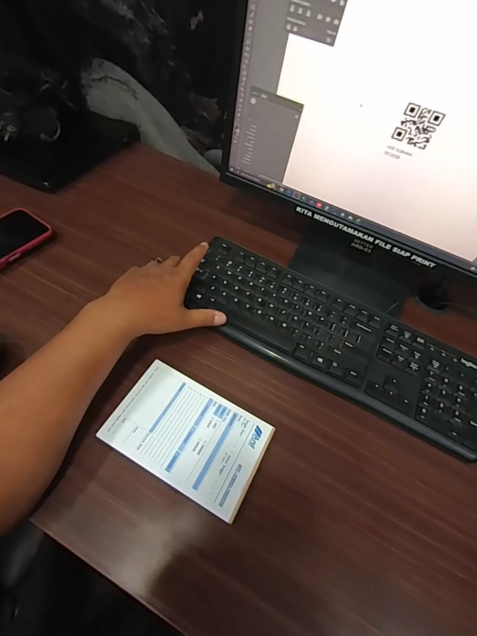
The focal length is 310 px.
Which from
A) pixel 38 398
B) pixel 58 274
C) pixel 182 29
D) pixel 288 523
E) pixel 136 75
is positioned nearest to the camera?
pixel 38 398

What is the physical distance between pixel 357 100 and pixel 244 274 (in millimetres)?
250

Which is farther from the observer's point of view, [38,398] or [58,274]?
[58,274]

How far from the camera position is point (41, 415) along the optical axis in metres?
0.273

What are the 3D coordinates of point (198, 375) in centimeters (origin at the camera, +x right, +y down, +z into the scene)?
(-5.0, 7.2, 38.5)

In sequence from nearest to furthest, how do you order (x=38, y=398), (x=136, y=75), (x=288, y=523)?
1. (x=38, y=398)
2. (x=288, y=523)
3. (x=136, y=75)

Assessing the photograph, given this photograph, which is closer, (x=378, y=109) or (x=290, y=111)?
(x=378, y=109)

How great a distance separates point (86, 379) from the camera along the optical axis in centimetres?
30.5

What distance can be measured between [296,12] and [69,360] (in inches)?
16.61

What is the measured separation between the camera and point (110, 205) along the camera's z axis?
534 millimetres

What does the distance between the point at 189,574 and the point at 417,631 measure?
21.5 cm

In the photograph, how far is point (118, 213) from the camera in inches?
20.82

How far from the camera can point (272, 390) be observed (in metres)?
0.386

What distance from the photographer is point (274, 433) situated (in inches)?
13.94

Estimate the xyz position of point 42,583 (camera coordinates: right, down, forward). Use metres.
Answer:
(-0.296, 0.403, 0.468)

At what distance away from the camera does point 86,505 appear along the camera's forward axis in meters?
0.299

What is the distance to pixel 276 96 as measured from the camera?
1.251ft

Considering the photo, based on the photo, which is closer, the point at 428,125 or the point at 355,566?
the point at 355,566

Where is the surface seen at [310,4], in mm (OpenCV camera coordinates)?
(72, -315, 310)

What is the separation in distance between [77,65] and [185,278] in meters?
0.591

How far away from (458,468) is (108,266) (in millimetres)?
537

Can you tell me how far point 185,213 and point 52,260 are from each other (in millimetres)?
240

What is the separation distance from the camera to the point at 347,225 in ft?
1.497
